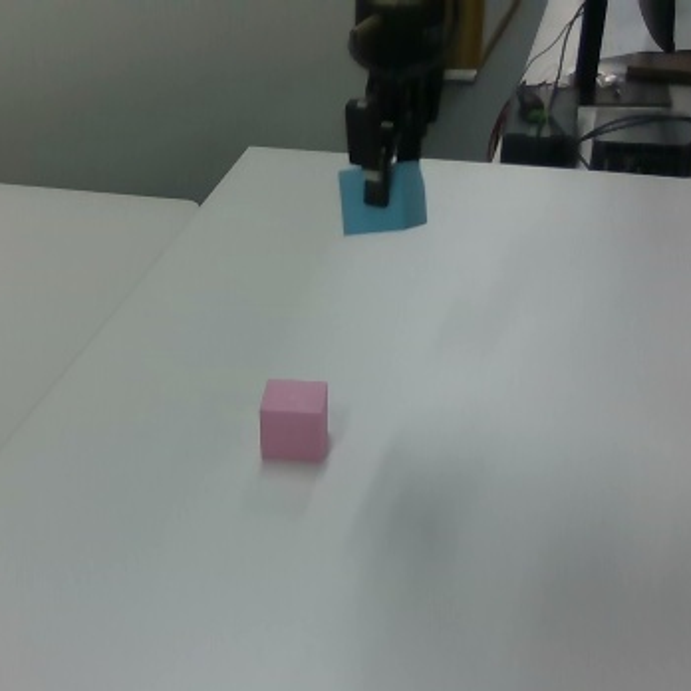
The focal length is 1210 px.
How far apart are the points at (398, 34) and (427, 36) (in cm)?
2.6
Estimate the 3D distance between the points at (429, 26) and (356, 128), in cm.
9.7
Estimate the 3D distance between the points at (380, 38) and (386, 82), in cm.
3.6
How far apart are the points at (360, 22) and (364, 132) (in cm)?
8.7
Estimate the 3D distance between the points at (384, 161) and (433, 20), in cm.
12.1
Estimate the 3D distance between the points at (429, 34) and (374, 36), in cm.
4.5
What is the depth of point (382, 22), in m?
1.00
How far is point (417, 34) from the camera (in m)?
0.99
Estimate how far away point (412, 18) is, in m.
0.98
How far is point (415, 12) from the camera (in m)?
0.99
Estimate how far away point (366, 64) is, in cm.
101.8
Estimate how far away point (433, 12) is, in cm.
98.6
